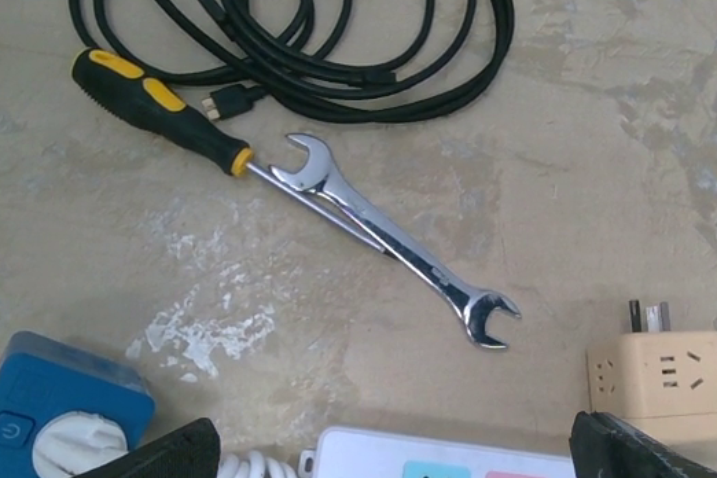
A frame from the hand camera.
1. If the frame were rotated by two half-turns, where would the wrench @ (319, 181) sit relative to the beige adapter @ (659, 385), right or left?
left
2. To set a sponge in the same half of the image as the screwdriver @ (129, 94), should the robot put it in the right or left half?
left
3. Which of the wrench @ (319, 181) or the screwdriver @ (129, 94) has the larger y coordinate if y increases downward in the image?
the wrench
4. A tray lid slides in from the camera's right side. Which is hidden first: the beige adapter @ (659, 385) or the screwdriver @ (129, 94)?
the beige adapter
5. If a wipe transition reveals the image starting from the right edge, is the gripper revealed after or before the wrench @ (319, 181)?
before
